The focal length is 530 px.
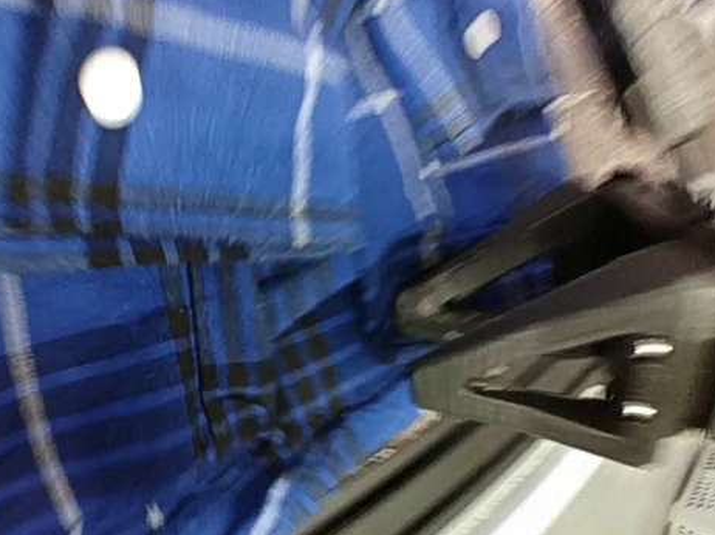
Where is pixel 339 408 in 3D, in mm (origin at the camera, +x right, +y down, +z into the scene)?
(-5, 42, 153)

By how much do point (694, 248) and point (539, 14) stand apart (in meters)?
0.131

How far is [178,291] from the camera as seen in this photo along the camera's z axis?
0.389 ft

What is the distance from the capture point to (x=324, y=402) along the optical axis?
0.149m

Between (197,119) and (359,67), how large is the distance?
5.5cm

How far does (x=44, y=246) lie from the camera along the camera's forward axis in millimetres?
94

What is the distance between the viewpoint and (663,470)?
0.475 m

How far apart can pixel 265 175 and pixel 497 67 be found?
0.107m

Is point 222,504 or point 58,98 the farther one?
point 222,504

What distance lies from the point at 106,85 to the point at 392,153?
85 mm

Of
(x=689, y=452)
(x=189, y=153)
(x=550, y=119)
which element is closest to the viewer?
(x=189, y=153)

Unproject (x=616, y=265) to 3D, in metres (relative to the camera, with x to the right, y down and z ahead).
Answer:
(0.067, -0.001, 0.126)

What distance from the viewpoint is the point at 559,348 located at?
0.406 feet

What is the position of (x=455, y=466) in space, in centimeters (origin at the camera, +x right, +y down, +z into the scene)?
(4.2, 8.4, 21.3)

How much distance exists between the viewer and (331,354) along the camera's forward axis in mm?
153

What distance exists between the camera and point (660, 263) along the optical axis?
4.65 inches

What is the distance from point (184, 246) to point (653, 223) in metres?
0.125

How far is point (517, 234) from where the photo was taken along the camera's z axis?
0.160 m

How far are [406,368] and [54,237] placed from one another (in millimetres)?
116

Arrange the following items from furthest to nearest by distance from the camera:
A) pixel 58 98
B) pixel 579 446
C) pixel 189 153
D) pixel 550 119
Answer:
pixel 550 119, pixel 579 446, pixel 189 153, pixel 58 98

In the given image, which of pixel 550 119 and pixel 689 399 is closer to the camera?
pixel 689 399

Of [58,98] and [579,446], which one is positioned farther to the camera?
[579,446]

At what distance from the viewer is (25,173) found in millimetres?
88
